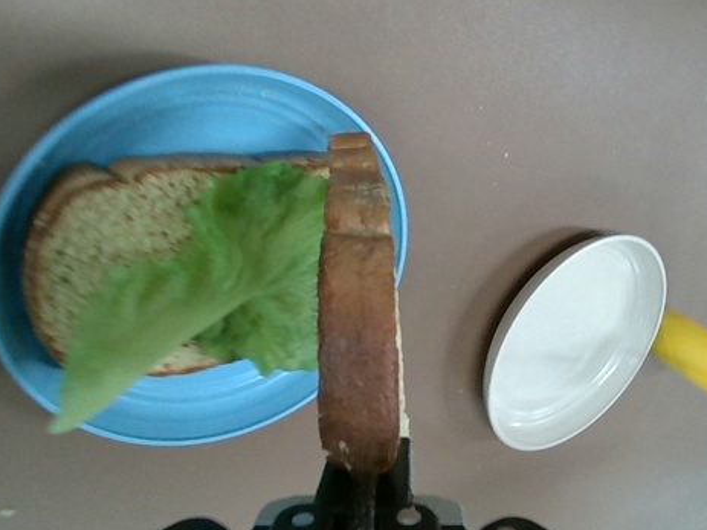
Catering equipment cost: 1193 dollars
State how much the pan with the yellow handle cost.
Can't tell from the photo.
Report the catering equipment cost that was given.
The catering equipment cost is 1193 dollars.
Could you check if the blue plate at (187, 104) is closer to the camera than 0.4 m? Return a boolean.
True
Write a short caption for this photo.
A gripper holds a slice of bread beside a lettuce-topped slice on a blue plate, with a small white pan nearby.
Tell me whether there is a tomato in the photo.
No, there is no tomato in view.
